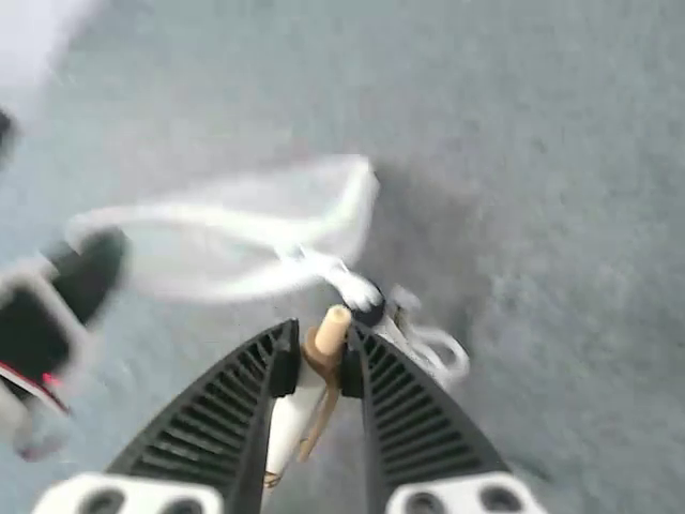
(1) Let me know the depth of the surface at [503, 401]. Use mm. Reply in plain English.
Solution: The distance from the camera to the surface at [503, 401] is 293 mm.
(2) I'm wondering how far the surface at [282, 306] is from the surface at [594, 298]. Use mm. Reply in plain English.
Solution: As the crow flies, the surface at [594, 298] to the surface at [282, 306] is 220 mm.
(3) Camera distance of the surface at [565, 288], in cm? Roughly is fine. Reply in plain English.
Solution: The surface at [565, 288] lies at roughly 30 cm from the camera.
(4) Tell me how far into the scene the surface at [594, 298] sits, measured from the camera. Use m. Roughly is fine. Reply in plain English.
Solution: The surface at [594, 298] appears at a camera distance of 0.30 m.
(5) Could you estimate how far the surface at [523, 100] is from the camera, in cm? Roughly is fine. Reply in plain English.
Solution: The surface at [523, 100] appears at a camera distance of 38 cm.
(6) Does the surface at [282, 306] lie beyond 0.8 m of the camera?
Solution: No.
